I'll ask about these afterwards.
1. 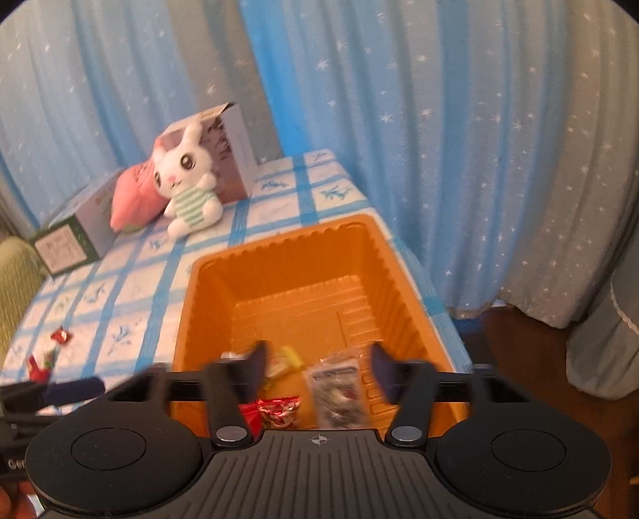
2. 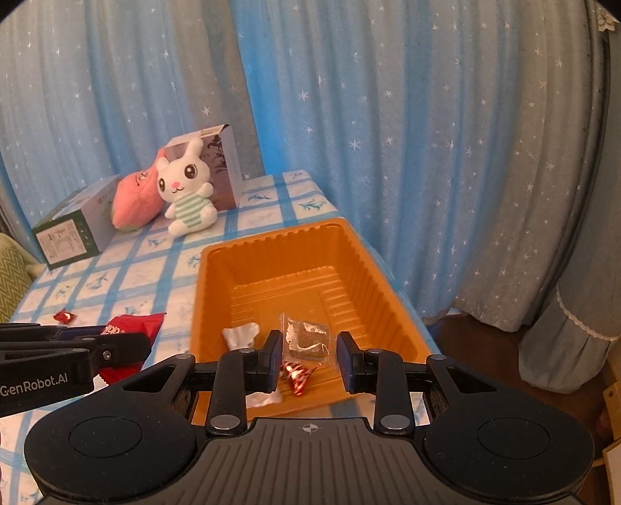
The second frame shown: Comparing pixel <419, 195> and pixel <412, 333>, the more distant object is pixel <419, 195>.
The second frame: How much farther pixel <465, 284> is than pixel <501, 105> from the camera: 48.7 centimeters.
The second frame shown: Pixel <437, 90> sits 64.7 centimeters from the camera.
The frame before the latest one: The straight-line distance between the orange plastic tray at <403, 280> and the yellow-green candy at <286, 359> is 13.6 centimeters.
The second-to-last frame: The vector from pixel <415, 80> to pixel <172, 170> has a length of 52.9 centimeters.
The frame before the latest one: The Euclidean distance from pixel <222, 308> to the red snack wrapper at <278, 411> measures 15.2 centimeters.
